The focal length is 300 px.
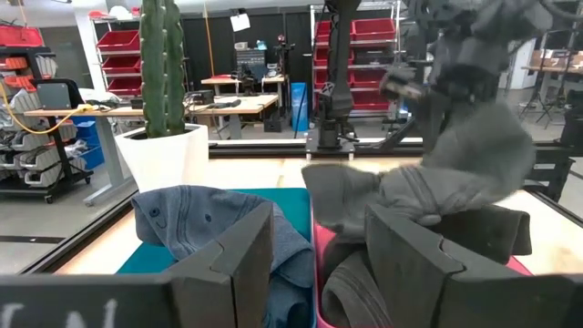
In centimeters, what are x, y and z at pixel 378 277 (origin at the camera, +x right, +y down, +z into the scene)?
(2.6, 3.5, 9.2)

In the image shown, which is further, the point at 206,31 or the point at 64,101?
the point at 206,31

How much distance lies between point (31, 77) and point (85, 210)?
1301 millimetres

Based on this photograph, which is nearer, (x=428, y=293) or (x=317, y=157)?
(x=428, y=293)

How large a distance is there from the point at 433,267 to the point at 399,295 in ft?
0.069

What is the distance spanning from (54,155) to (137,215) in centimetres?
325.7

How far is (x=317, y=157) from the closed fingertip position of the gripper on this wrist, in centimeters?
64.6

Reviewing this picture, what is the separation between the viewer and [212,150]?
84.5cm

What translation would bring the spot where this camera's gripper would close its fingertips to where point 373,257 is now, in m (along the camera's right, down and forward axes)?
(0.016, 0.010, -0.013)

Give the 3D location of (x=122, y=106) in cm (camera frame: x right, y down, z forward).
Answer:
(-150.6, -53.6, 257.1)

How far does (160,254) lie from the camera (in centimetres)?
31.9

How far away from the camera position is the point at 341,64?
2.199ft

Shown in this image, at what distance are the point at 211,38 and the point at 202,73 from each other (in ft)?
1.950

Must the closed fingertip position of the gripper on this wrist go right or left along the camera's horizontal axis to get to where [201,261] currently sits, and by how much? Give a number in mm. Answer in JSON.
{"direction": "left", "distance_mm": 31}

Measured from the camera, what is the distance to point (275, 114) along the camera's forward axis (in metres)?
2.583

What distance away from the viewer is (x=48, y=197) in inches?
106.18

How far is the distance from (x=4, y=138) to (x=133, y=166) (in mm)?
3099

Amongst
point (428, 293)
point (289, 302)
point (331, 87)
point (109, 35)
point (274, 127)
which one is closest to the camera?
point (428, 293)

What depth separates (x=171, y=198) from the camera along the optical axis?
292 mm

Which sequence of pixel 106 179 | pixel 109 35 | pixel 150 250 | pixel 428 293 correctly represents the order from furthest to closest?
pixel 109 35, pixel 106 179, pixel 150 250, pixel 428 293

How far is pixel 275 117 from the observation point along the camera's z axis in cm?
248.3

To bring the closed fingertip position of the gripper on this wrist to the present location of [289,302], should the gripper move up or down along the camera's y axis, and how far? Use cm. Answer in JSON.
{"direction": "down", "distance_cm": 9.5}

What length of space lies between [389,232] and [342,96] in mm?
650

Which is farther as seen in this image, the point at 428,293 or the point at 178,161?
the point at 178,161

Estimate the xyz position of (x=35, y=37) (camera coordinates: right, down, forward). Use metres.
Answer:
(-2.417, -1.211, 2.736)

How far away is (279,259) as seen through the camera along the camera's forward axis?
0.249 m

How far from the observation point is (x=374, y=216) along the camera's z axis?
93 millimetres
